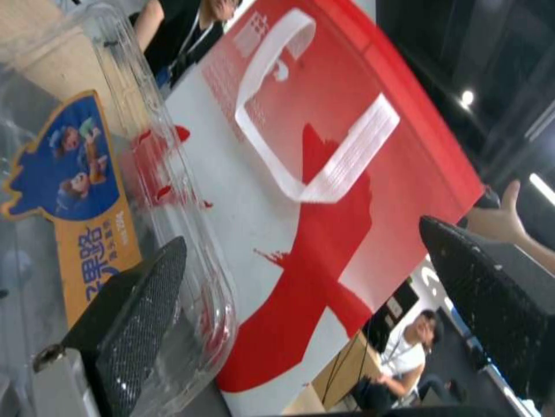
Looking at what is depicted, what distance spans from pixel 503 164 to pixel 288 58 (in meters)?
4.125

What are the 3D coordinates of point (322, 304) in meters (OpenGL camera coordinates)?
(0.041, -0.063, -0.257)

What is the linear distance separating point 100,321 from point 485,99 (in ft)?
13.505

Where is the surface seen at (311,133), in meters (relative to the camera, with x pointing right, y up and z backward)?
(0.032, 0.055, -0.264)

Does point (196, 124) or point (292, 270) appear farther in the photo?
point (196, 124)

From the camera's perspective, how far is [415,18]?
3.507 metres

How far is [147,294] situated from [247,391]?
216 millimetres

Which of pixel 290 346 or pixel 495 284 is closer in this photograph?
pixel 495 284

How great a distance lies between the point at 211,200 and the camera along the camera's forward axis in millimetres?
291

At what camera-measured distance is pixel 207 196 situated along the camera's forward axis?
293 millimetres

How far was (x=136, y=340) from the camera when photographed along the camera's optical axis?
7.6 cm

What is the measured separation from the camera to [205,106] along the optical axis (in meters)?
0.315

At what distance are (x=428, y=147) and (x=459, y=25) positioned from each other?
12.275 feet

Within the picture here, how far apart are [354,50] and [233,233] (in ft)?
0.558

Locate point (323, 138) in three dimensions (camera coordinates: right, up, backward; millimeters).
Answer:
(42, 51, -260)

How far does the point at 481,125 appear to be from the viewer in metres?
3.408

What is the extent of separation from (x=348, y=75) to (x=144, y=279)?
8.95 inches

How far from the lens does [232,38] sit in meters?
0.325

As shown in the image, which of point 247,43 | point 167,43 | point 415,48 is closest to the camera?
point 247,43

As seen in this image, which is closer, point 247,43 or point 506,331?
point 506,331

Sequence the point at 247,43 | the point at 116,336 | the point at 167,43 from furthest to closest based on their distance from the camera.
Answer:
the point at 167,43
the point at 247,43
the point at 116,336

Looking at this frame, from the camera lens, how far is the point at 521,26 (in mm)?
2613

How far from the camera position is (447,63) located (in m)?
3.451
